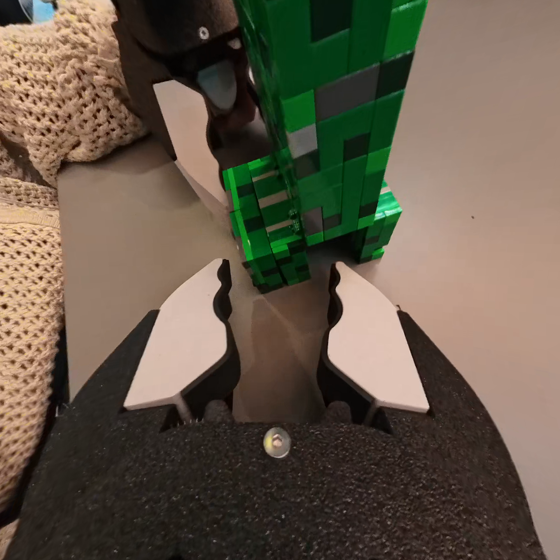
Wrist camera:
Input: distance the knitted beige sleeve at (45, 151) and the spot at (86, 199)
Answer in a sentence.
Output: The vector from the knitted beige sleeve at (45, 151) to the spot at (86, 199) has a length of 66 millimetres.
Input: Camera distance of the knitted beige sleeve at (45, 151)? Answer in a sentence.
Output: The scene depth at the knitted beige sleeve at (45, 151) is 236 millimetres.
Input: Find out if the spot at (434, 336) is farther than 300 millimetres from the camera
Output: no
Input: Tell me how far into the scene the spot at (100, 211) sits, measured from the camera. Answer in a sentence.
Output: From the lens, the spot at (100, 211) is about 223 millimetres away.
